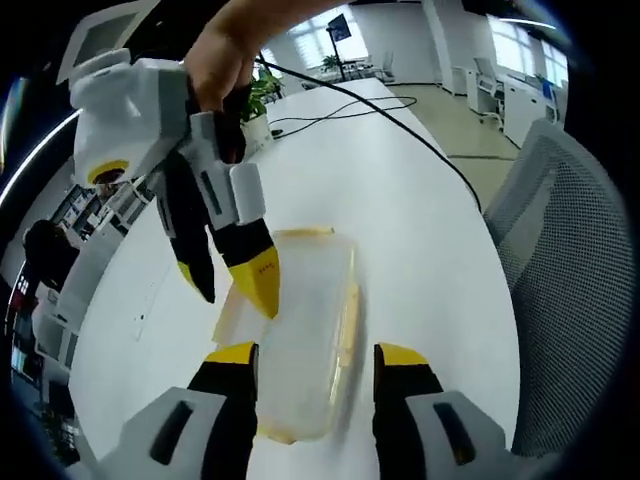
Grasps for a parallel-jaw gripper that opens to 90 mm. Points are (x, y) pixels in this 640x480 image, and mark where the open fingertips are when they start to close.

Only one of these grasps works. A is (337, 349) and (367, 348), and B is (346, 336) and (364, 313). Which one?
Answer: A

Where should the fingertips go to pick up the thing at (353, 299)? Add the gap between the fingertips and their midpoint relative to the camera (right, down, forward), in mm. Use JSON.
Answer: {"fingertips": [[334, 330], [373, 330]], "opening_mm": 34, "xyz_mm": [31, 73, 172]}

